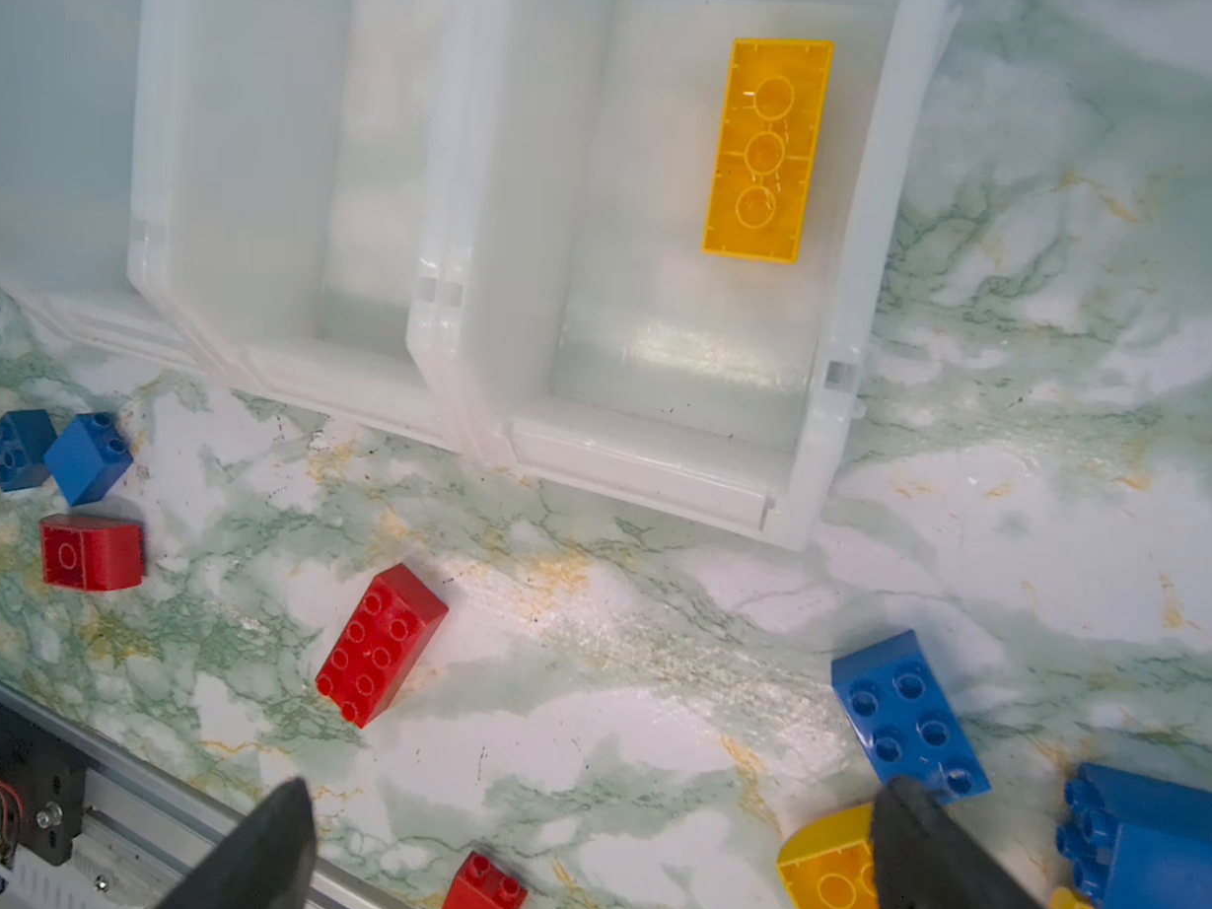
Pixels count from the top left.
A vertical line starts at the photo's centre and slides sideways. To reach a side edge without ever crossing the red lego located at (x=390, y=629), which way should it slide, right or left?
right

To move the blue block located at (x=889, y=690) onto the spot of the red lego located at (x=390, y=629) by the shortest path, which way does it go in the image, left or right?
left

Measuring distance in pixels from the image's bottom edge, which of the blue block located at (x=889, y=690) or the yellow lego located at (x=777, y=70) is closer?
the blue block

